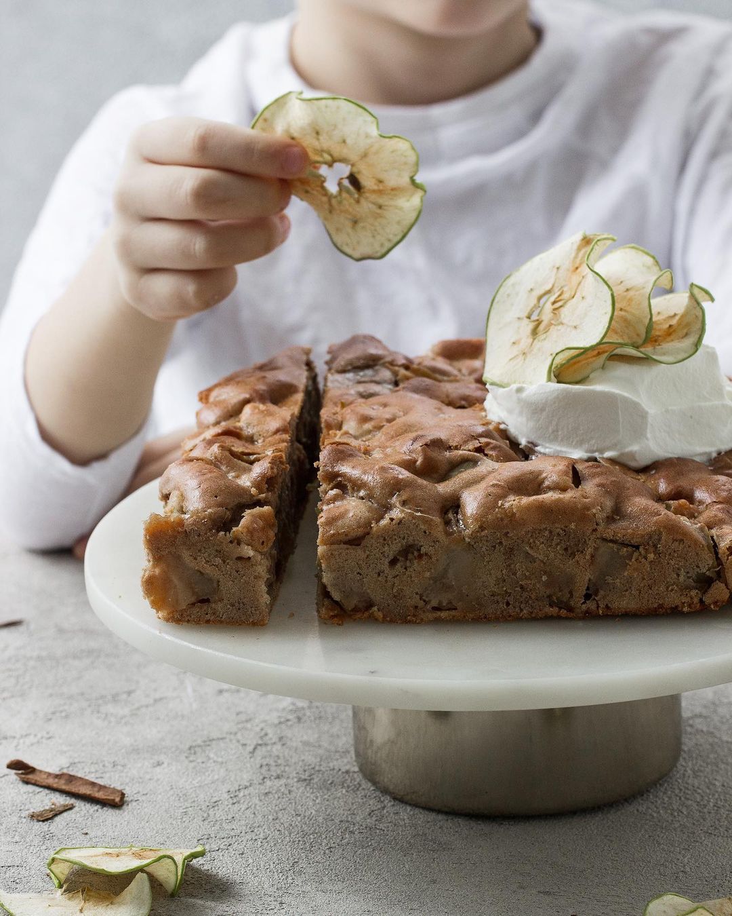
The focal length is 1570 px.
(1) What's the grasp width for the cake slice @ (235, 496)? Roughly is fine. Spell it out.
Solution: five centimetres
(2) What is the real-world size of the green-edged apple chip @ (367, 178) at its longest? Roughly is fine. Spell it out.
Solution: seven centimetres
